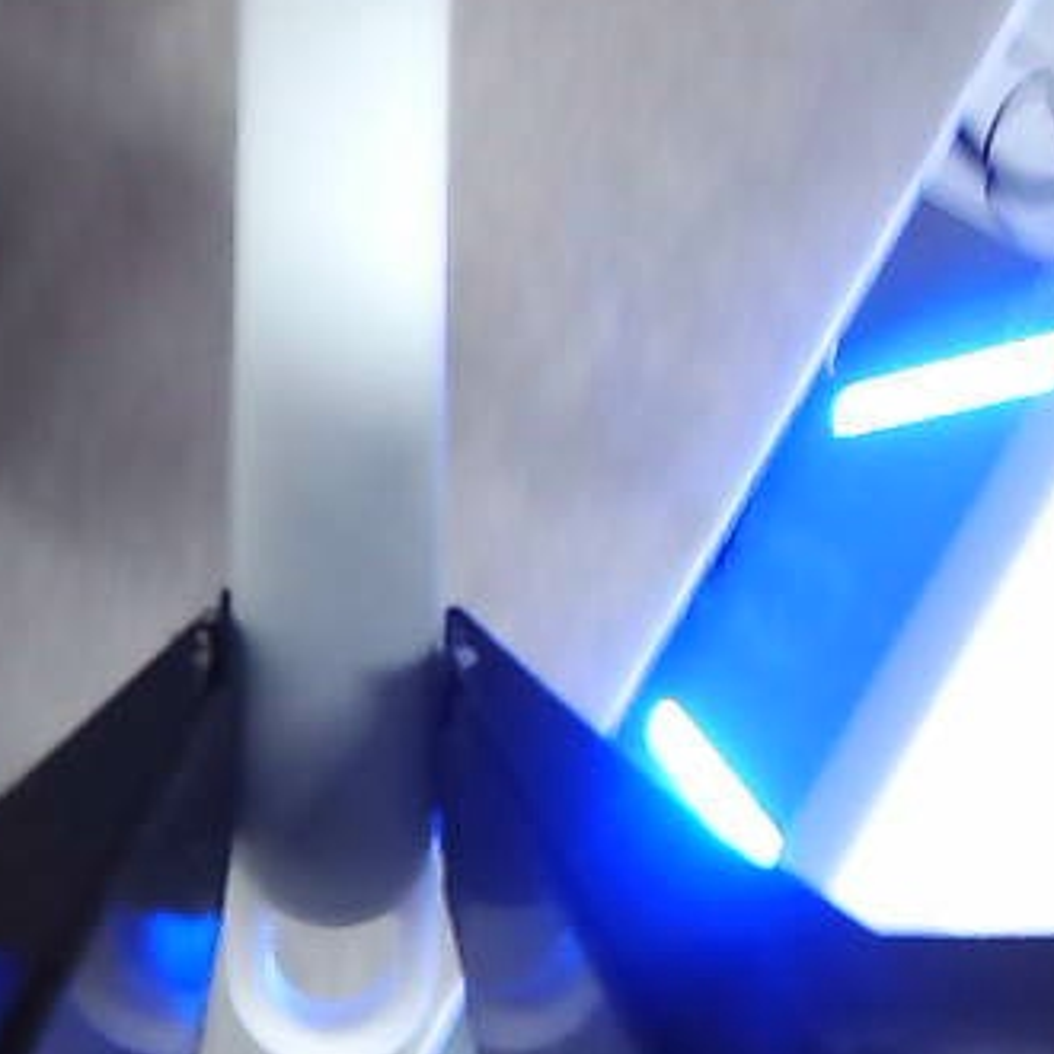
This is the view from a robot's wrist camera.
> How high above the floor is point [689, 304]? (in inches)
0.0
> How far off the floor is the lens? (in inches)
8.8
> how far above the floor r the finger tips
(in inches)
3.5
